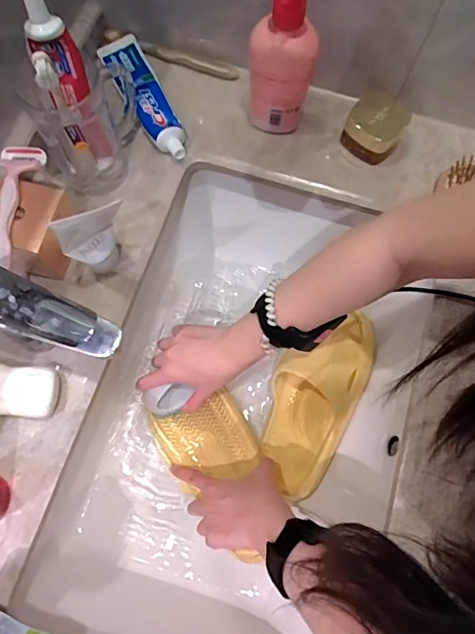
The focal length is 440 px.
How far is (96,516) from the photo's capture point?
1.769 ft

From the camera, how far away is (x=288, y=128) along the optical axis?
0.531 m

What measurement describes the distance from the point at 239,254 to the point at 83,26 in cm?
33.7

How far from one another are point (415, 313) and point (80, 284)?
0.385m

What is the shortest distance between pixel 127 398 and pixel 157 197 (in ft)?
0.875

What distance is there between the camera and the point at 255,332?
46.8cm

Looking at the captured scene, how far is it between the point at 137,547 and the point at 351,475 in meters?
0.272

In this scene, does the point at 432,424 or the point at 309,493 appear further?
the point at 309,493

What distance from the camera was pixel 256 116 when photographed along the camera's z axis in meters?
0.532

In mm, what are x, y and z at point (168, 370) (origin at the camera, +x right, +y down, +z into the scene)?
(-80, 62, 512)

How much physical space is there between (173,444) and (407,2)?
1.780ft

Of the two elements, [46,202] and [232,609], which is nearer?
[46,202]

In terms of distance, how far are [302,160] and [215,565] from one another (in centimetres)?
50.2

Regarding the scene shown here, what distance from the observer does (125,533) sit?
1.769 feet

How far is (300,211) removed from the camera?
1.895 ft

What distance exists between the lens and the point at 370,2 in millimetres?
437

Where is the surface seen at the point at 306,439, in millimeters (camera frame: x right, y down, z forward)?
(87, 154, 557)

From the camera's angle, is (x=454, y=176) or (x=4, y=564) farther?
(x=454, y=176)

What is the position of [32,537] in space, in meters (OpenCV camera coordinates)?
(-0.188, 0.202, 0.405)

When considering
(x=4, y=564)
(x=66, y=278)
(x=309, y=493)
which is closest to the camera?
(x=4, y=564)

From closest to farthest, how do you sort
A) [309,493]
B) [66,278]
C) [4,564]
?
[4,564] → [66,278] → [309,493]

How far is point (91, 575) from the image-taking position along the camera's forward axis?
0.494 metres

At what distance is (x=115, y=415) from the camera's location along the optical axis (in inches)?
23.07
